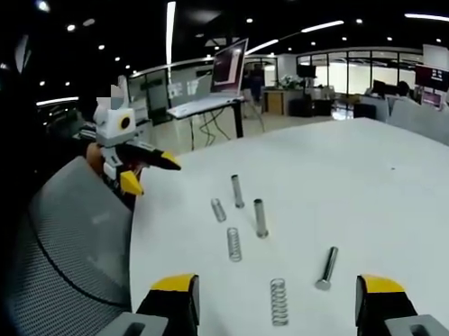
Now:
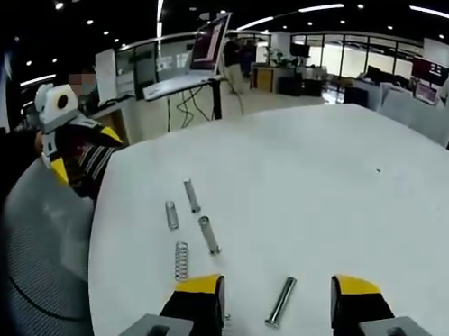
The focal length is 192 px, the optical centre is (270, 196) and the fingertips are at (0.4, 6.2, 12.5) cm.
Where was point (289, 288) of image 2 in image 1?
[332, 256]
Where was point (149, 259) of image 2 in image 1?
[200, 245]
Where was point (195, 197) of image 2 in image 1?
[240, 193]
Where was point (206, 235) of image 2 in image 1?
[258, 218]
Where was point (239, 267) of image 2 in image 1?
[285, 245]
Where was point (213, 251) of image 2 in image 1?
[261, 235]
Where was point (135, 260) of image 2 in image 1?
[186, 247]
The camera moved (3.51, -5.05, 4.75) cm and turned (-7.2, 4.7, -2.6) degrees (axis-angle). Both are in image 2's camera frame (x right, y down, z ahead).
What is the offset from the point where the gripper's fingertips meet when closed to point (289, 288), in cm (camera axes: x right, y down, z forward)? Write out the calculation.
Same point in image 1: (332, 256)
Lens distortion: too large to triangulate
Estimated depth ≈ 18.9 cm
Right of the camera ≈ 2.0 cm
Down from the camera ≈ 9.9 cm
Offset = (right, down, depth) - fingertips = (2.0, 9.9, 18.9) - (0.4, 6.2, 12.5) = (1.6, 3.7, 6.4) cm
Between the fingers? no
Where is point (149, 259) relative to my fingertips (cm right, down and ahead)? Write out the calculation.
Same point in image 1: (200, 245)
Lens distortion: too large to triangulate
Estimated depth ≈ 20.8 cm
Right of the camera ≈ -16.2 cm
Down from the camera ≈ 8.4 cm
Offset = (right, down, depth) - fingertips = (-16.2, 8.4, 20.8) - (0.4, 6.2, 12.5) = (-16.6, 2.2, 8.3) cm
Between the fingers? no
